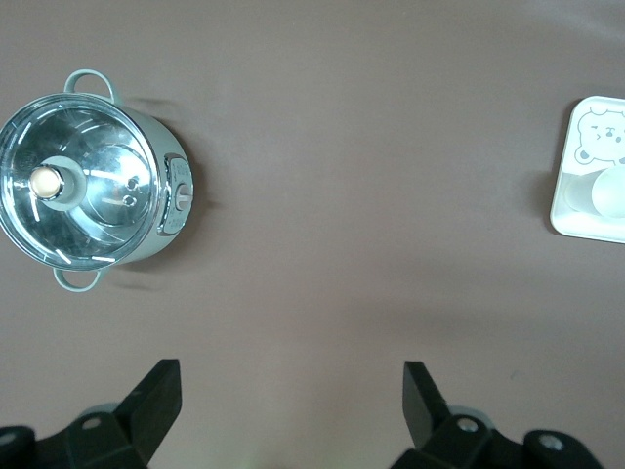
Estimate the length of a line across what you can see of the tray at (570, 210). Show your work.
Actual size ≈ 22.3 cm
Edges: (587, 98), (587, 238)
Size in the image = 238 − 98 = 140 px
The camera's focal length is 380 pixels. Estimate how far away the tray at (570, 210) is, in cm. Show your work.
Depth = focal length × actual size / size in the image = 380 × 22.3 / 140 = 60.5 cm
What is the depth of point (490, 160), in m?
0.613
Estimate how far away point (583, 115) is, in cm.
59.5
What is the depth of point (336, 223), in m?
0.635
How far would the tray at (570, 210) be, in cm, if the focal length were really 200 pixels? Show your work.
Depth = focal length × actual size / size in the image = 200 × 22.3 / 140 = 31.9 cm
